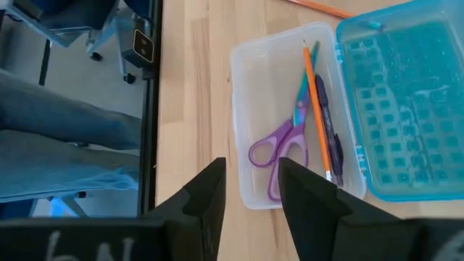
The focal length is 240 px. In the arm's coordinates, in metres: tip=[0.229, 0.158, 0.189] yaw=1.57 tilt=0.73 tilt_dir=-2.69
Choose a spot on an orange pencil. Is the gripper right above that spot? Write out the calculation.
Orange pencil: at (315, 102)
Spot straight below the gripper: (296, 188)
Offset right in the image ≈ 0.031 m
Offset up in the image ≈ 0.100 m
Image right, in the arm's axes = (cos(yaw), sin(yaw)) = (cos(1.57), sin(1.57)) = (0.001, 1.000)
Image up, in the arm's axes = (-sin(yaw), cos(yaw)) = (-1.000, 0.001)
Move = offset right * image right + offset up * image up = 0.031 * (0.001, 1.000) + 0.100 * (-1.000, 0.001) = (-0.100, 0.031) m
Target = tip + move = (0.229, 0.158) + (-0.100, 0.031) = (0.129, 0.189) m
Length of the move = sqrt((-0.100)^2 + 0.031^2) = 0.105 m
Lined up (within 0.02 m)? 0.105 >= 0.02, so no
